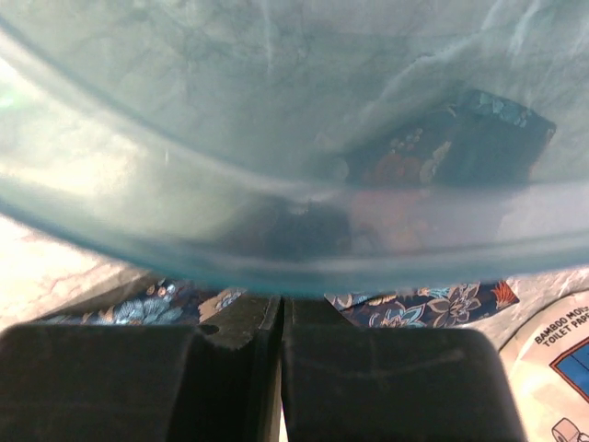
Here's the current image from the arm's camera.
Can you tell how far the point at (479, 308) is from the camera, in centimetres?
20.7cm
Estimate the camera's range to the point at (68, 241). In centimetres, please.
12.6cm
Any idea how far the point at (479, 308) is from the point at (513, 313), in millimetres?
53mm
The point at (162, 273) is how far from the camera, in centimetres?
14.3cm
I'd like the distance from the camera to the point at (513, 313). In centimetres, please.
24.0cm
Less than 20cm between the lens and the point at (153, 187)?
Yes
